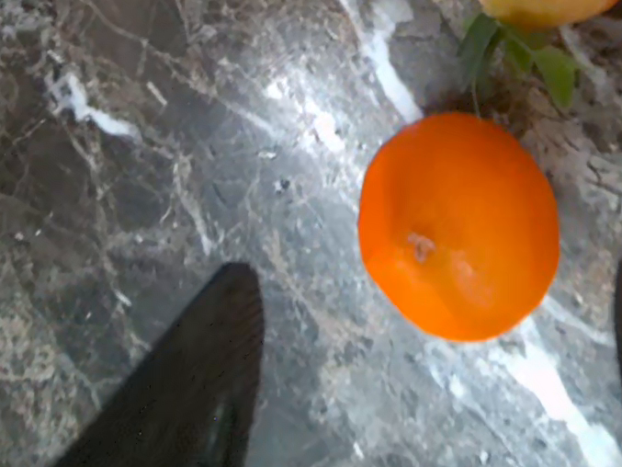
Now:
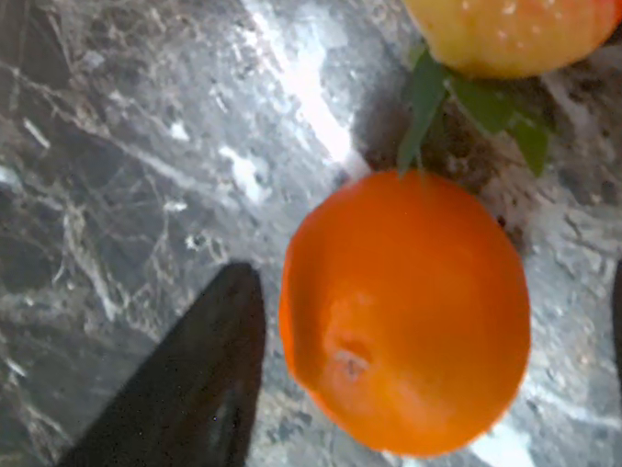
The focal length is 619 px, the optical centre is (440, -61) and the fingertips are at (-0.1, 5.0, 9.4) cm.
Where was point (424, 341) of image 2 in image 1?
[478, 226]
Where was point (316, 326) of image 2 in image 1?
[393, 216]
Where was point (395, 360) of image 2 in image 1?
[455, 240]
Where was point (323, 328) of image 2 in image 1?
[399, 217]
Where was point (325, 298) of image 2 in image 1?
[400, 194]
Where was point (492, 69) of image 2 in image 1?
[530, 15]
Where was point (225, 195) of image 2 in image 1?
[309, 144]
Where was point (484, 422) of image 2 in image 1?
[525, 306]
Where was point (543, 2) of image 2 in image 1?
out of view
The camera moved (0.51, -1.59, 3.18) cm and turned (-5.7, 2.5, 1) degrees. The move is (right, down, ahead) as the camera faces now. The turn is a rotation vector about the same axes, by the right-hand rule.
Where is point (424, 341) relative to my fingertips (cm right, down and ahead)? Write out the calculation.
In image 1: (478, 226)
Lens distortion: small
Corrected for the turn = (478, 226) rotated by (5.7, -2.5, -1) degrees = (454, 153)
Parallax in y = 153 - 341 = -188 px
Pixels from centre = 153 - (-61) = 214 px
Depth = (focal length × move down - pixels from centre × move ahead) / parallax = (619 × (-1.59) - 214 × 3.18) / (-188) = (-984.21 - 680.52) / (-188) = -1664.73 / (-188) = 8.9 cm
Right of the camera ≈ -0.2 cm
Down from the camera ≈ 5.4 cm
Offset = (right, down, depth) - fingertips = (-0.2, 5.4, 8.9) - (-0.1, 5.0, 9.4) = (-0.1, 0.4, -0.5) cm
Between the fingers? yes
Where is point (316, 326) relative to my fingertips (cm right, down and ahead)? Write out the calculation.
In image 1: (393, 216)
Lens distortion: small
Corrected for the turn = (393, 216) rotated by (5.7, -2.5, -1) degrees = (372, 147)
Parallax in y = 147 - 326 = -179 px
Pixels from centre = 147 - (-61) = 208 px
Depth = (focal length × move down - pixels from centre × move ahead) / parallax = (619 × (-1.59) - 208 × 3.18) / (-179) = (-984.21 - 661.44) / (-179) = -1645.65 / (-179) = 9.2 cm
Right of the camera ≈ -1.8 cm
Down from the camera ≈ 5.4 cm
Offset = (right, down, depth) - fingertips = (-1.8, 5.4, 9.2) - (-0.1, 5.0, 9.4) = (-1.7, 0.4, -0.2) cm
Between the fingers? yes
